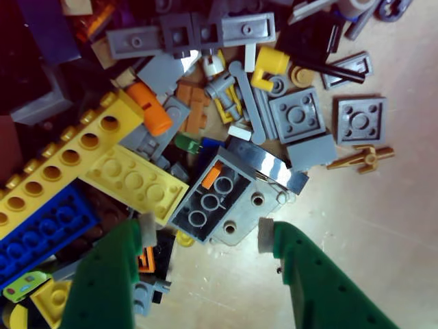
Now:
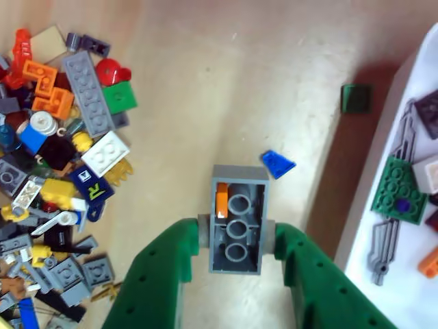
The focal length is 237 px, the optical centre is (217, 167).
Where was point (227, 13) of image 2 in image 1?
out of view
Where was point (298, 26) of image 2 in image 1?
out of view
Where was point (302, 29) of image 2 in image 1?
out of view
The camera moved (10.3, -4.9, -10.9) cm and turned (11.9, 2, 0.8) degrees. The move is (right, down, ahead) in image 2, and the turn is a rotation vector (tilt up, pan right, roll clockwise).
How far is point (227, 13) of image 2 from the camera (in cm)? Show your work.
Same point in image 1: out of view, so can't triangulate
Depth ≈ 20.2 cm
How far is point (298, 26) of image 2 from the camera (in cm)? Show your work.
Same point in image 1: out of view, so can't triangulate
Depth ≈ 20.1 cm
